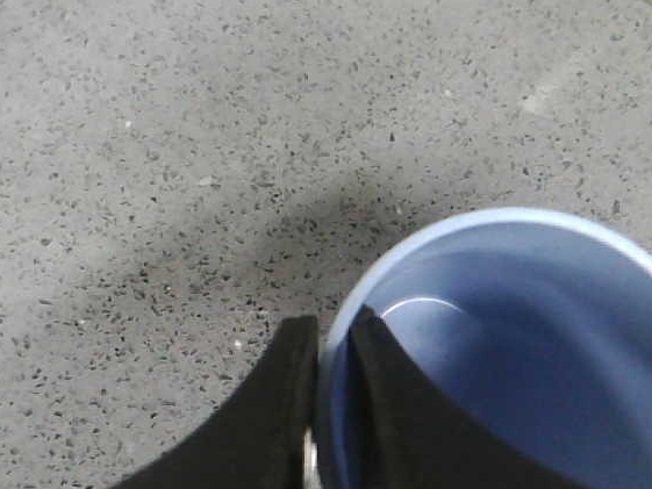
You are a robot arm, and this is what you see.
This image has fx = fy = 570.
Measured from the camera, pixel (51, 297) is 207 mm away.
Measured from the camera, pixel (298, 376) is 95 mm away.
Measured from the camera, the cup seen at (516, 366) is 174 mm away.
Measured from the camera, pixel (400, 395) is 87 mm away.
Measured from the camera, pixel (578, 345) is 150 mm away.
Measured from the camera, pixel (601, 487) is 139 mm away.
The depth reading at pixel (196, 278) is 210 mm.
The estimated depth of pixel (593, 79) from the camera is 226 mm.
